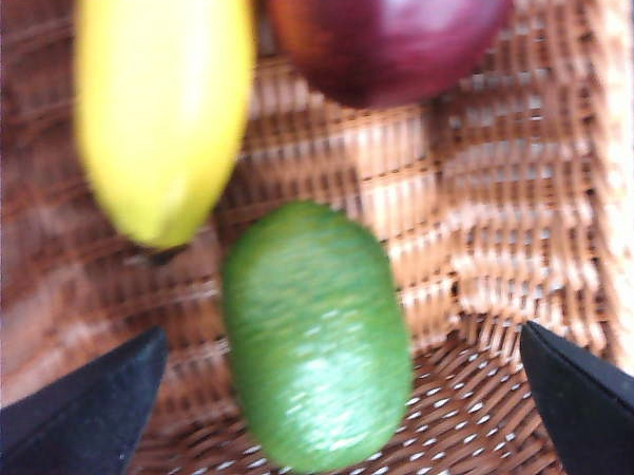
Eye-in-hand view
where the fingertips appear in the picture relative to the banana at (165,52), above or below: below
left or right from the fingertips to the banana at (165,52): left
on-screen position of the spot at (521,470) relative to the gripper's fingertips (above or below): below
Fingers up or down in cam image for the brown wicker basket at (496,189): up
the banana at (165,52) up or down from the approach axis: up
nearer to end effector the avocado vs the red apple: avocado
